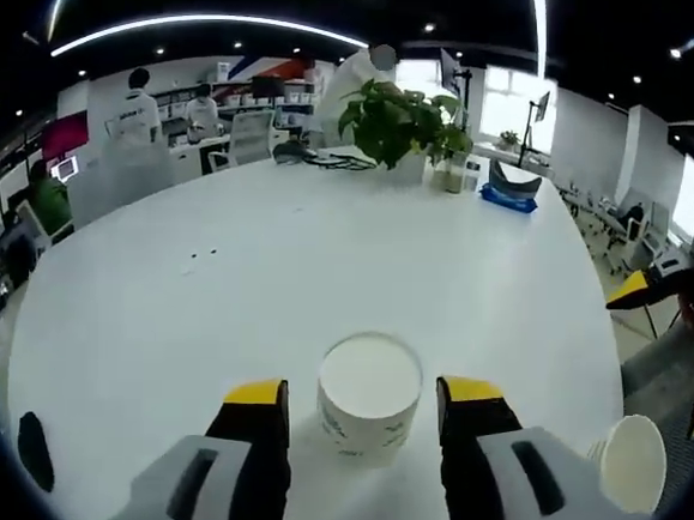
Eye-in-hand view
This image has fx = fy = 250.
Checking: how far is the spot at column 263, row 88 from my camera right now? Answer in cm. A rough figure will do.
311 centimetres

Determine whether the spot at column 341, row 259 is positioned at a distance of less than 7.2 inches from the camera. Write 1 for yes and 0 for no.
0

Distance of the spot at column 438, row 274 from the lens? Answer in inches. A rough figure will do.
13 inches

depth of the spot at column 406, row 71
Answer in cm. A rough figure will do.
461 centimetres

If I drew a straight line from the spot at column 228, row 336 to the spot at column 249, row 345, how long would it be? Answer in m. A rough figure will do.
0.03 metres

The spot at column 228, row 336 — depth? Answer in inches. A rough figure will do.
9 inches

